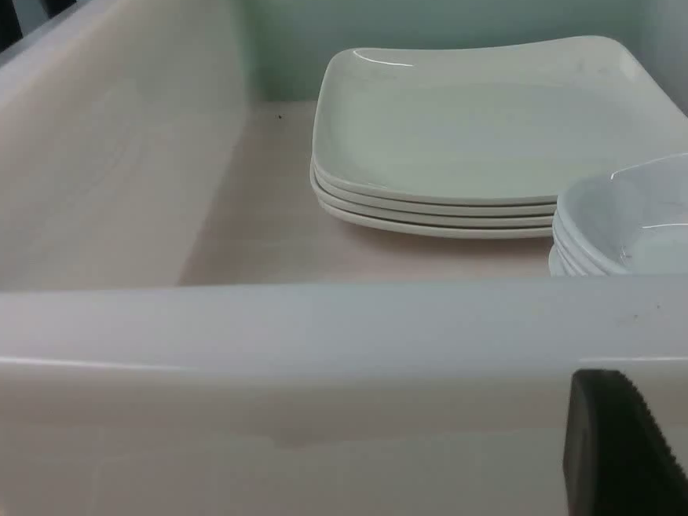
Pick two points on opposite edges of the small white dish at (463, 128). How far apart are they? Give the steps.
Real size ≈ 24.3 cm
Opposite edges: (313, 134), (682, 113)
Size in the image = √((682 − 313)² + (134 − 113)²) = 370 px
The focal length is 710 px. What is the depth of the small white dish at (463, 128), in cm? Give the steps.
Depth = focal length × real size ÷ size in the image = 710 × 24.3 ÷ 370 = 46.6 cm
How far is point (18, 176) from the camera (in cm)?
25.9
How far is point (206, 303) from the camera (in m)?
0.151
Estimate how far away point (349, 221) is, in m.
0.401
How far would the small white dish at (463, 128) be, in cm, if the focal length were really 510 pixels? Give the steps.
Depth = focal length × real size ÷ size in the image = 510 × 24.3 ÷ 370 = 33.5 cm
